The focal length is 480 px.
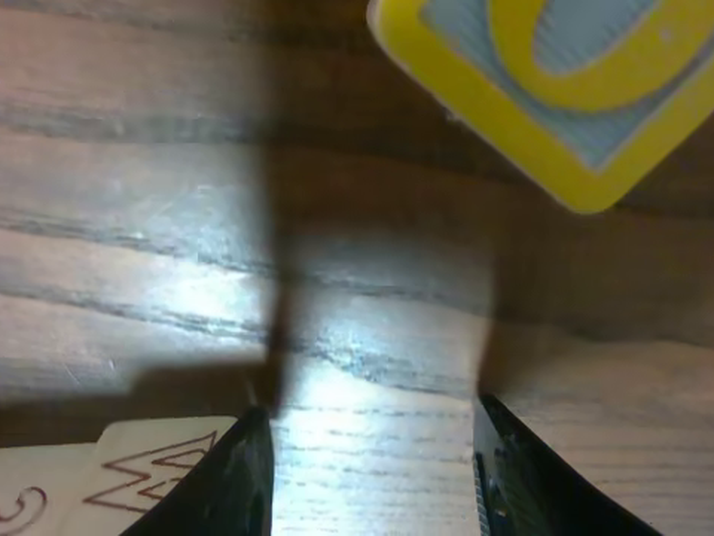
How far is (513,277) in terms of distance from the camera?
0.280ft

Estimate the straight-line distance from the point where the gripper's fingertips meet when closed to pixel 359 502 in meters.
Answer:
0.028

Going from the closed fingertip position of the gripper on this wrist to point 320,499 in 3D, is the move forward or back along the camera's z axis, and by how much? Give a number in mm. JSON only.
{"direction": "forward", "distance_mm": 18}

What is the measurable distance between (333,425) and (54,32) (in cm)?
8.4

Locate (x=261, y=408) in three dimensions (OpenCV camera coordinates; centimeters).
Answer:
(-1.8, 2.7, 9.2)

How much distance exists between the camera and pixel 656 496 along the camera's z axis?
11.2 cm

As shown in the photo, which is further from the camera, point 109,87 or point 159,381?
point 159,381

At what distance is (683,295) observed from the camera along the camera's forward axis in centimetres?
8.7

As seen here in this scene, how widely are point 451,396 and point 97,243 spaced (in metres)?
0.072

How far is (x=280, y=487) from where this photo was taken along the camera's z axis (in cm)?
11.2

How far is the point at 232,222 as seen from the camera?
8.1cm

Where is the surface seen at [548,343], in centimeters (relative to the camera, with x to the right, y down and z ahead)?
(3.7, 1.4, 9.2)

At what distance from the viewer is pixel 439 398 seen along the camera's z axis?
0.099 meters

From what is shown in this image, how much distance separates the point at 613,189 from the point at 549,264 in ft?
0.129

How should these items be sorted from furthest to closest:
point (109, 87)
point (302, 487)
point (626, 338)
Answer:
point (302, 487) → point (626, 338) → point (109, 87)

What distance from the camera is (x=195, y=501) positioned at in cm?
6.2

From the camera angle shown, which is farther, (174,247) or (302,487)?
(302,487)

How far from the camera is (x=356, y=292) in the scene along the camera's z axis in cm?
8.7

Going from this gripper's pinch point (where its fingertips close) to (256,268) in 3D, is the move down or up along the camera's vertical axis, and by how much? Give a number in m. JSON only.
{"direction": "up", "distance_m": 0.034}

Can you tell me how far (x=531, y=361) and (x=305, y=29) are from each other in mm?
71

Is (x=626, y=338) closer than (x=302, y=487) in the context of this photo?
Yes

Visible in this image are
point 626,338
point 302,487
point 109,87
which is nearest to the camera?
point 109,87

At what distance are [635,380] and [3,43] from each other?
0.123 m

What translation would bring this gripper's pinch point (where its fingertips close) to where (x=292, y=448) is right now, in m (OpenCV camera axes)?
(-0.015, 0.005, 0.011)

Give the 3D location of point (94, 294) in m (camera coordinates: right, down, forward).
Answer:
(-0.048, 0.005, 0.088)

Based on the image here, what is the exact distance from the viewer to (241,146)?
7.5cm

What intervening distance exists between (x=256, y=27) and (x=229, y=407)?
72 millimetres
